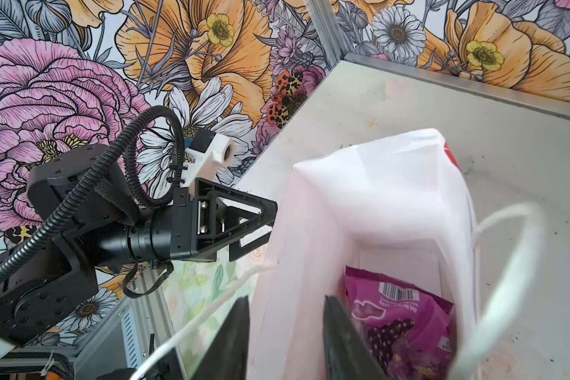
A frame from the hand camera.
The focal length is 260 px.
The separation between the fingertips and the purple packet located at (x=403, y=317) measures 25.9 cm.
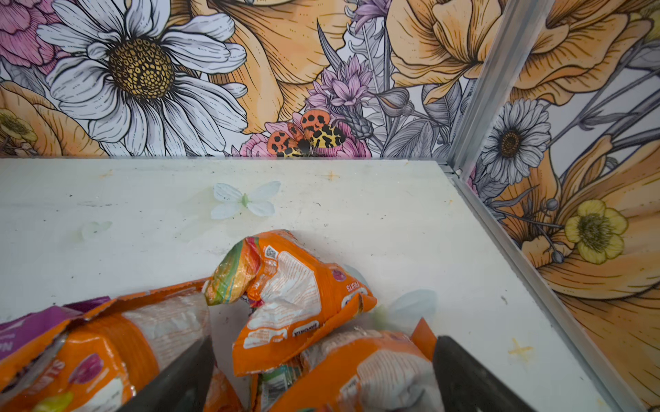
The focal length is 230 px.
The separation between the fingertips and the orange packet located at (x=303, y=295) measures 7.7 cm.
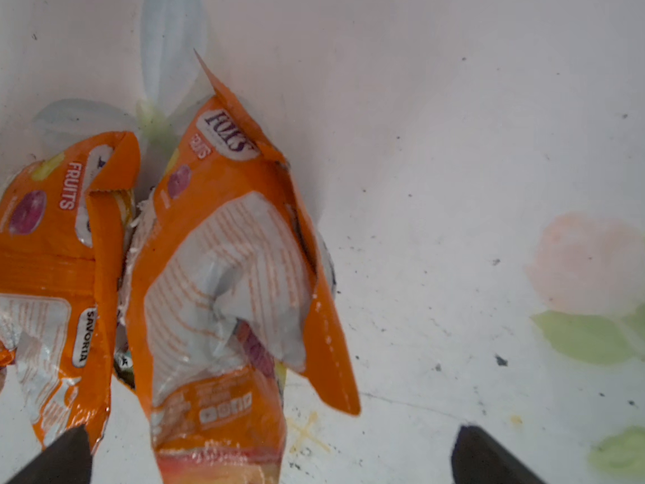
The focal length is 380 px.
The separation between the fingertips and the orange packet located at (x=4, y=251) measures 11.2 cm.
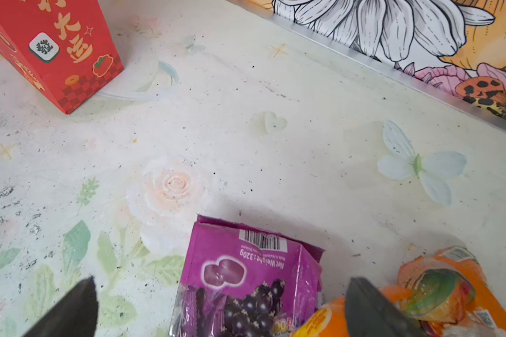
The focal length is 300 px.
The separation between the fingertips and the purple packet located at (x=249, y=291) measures 18.0 cm.
